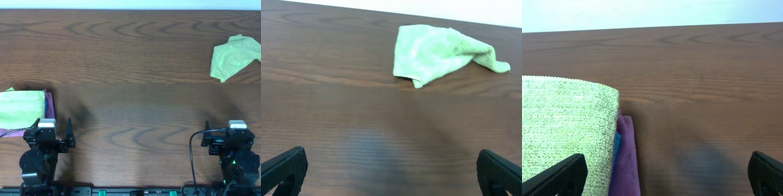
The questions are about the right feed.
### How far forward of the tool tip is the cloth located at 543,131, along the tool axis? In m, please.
About 0.056 m, forward only.

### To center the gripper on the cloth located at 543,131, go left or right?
Should be left.

